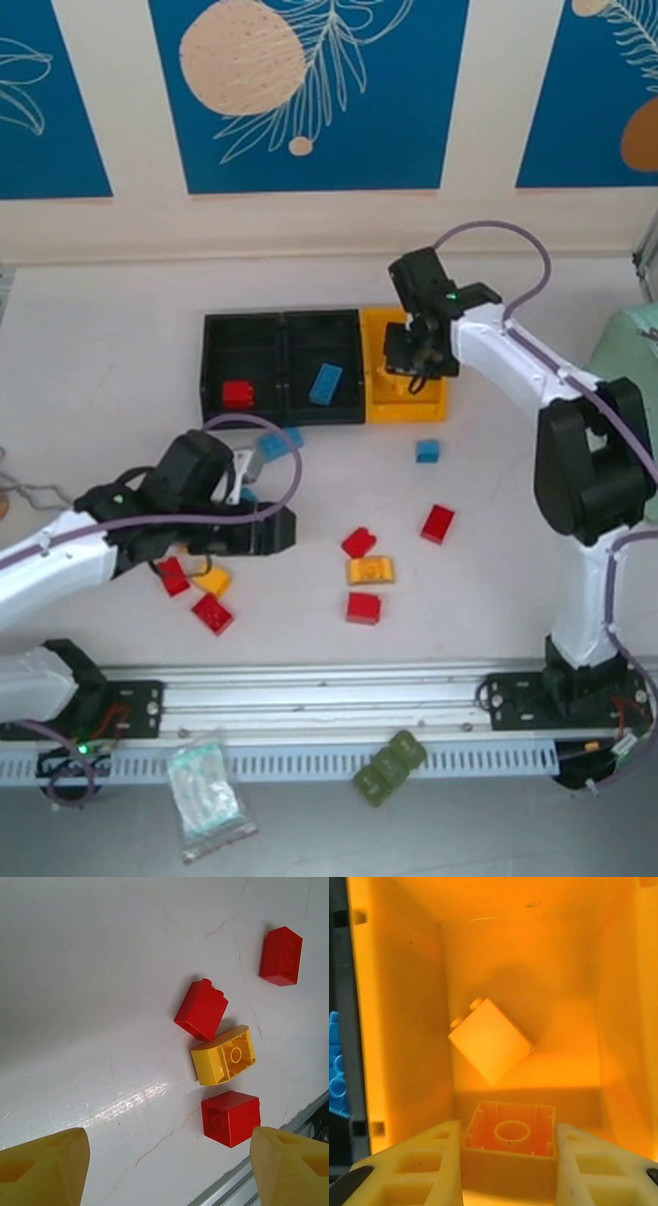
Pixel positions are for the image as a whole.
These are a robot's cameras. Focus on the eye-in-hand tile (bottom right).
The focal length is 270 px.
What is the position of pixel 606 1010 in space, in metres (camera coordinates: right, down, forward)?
(0.061, -0.017, 0.142)

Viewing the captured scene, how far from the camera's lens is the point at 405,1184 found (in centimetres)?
5.9

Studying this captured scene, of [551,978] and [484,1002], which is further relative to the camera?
[551,978]

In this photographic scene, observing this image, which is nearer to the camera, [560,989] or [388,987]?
[388,987]

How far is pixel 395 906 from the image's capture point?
12.8 cm

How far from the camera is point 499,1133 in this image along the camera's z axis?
8.9cm

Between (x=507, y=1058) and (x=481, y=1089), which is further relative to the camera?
(x=481, y=1089)

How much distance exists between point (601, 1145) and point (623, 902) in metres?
0.093

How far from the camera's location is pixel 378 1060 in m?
0.113

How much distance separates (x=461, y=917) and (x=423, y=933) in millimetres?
31

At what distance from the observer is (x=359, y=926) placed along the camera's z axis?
0.365ft

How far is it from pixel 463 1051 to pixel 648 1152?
100mm

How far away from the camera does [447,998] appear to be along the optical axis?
0.184m

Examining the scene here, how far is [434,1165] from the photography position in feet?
0.247

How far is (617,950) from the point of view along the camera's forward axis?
11.8 cm

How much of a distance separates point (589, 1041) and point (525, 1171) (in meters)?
0.115

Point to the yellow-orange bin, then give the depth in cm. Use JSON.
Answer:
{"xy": [630, 1014], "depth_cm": 10.8}

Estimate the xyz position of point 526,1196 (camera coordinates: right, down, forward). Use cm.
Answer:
(0.9, 4.2, 7.2)

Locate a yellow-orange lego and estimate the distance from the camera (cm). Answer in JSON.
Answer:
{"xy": [508, 1137], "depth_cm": 8.9}
